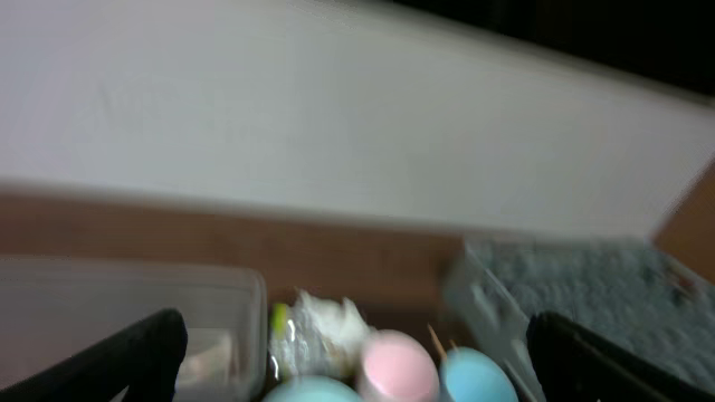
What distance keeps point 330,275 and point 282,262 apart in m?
0.078

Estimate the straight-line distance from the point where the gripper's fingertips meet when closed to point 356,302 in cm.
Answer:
45.9

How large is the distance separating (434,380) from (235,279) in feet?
0.751

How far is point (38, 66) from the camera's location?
0.490 m

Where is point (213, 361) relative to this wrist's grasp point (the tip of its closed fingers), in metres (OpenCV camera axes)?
(-0.161, 0.143, 0.304)

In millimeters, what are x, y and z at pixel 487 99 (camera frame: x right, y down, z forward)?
(230, -183, 653)

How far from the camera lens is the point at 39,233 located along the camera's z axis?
498mm

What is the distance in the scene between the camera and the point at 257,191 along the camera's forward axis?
2.165ft

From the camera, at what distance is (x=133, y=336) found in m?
0.076

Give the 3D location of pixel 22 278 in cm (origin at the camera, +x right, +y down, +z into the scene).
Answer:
(-32.0, 7.3, 34.1)

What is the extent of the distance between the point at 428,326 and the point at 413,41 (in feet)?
1.436

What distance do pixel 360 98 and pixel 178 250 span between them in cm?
37.1

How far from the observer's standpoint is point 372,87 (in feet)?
1.967

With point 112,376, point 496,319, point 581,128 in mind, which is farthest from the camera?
point 581,128

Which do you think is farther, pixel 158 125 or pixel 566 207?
pixel 566 207

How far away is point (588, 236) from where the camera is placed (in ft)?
3.007

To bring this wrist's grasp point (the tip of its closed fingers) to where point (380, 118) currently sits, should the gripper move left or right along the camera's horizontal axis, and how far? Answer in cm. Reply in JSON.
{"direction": "right", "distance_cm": 3.6}

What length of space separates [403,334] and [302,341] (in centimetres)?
15.5

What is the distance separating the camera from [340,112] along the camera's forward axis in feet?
2.004

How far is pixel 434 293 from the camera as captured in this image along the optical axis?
60.0 cm

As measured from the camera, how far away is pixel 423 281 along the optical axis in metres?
0.617

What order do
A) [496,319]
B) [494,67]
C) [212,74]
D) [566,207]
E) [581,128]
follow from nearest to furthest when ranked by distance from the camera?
1. [496,319]
2. [212,74]
3. [494,67]
4. [581,128]
5. [566,207]

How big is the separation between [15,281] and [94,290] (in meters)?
0.064

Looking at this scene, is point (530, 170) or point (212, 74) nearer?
point (212, 74)

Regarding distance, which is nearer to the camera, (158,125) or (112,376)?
(112,376)

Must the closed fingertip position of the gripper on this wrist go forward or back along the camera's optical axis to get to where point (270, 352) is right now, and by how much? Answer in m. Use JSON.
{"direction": "forward", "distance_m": 0.315}

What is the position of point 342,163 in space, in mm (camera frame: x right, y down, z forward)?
(-32, -69, 663)
